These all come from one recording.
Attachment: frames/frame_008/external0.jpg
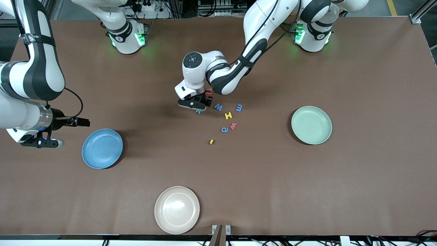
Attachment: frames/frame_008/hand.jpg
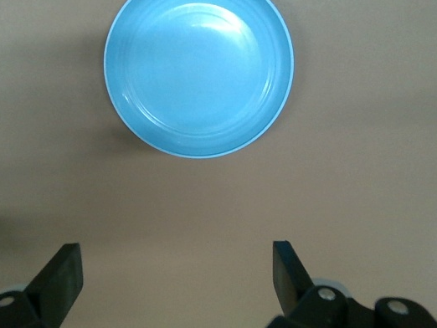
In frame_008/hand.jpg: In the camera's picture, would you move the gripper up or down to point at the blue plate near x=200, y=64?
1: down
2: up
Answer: 2
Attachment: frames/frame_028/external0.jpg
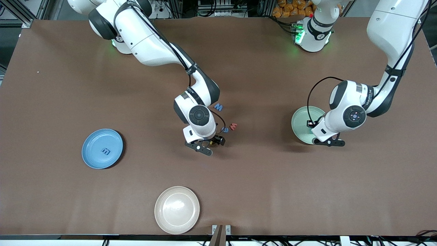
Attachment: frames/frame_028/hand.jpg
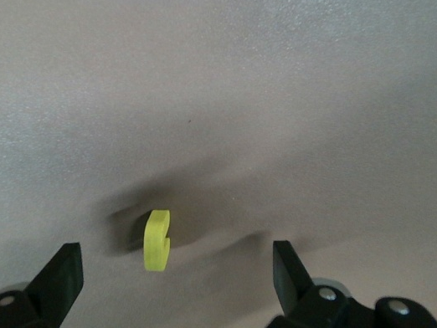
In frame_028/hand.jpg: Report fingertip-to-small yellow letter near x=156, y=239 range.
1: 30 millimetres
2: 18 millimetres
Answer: 1
